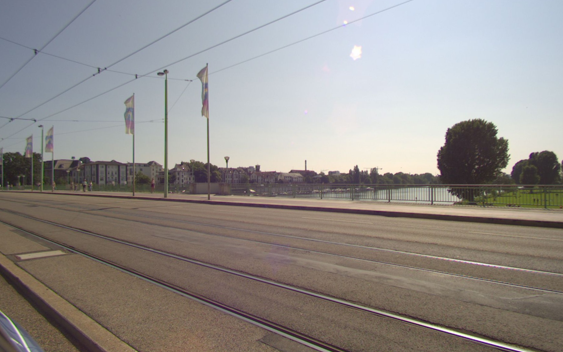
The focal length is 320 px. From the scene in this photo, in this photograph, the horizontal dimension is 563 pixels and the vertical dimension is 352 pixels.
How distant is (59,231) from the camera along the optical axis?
9124 mm

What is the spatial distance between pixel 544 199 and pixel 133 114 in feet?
105

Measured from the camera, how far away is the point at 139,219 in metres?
12.0

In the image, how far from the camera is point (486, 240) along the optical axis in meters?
8.06

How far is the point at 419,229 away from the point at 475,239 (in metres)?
1.92

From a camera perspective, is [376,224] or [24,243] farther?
[376,224]

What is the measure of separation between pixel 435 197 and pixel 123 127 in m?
27.0

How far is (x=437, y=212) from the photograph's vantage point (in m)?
13.7

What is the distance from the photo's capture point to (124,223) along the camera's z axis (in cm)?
1085

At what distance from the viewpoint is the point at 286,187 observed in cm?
2488

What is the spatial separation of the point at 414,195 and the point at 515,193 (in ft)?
15.4

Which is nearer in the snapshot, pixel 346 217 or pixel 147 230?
pixel 147 230

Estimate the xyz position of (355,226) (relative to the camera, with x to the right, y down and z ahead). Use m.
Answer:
(2.44, 1.61, 10.67)

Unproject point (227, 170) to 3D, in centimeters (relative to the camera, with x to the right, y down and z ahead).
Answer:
(-495, -47, 2936)

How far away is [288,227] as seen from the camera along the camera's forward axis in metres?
9.45

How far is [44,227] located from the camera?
9.94 metres

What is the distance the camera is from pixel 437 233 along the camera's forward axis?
9.26 m

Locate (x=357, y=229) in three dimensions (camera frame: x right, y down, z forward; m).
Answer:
(2.30, 1.57, 9.79)

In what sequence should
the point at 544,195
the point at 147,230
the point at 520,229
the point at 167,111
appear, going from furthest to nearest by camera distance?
the point at 167,111 > the point at 544,195 > the point at 520,229 > the point at 147,230

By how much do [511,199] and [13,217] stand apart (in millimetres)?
22460

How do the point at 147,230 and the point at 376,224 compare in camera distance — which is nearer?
the point at 147,230

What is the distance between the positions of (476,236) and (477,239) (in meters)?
0.51

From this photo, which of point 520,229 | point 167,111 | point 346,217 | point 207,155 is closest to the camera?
point 520,229
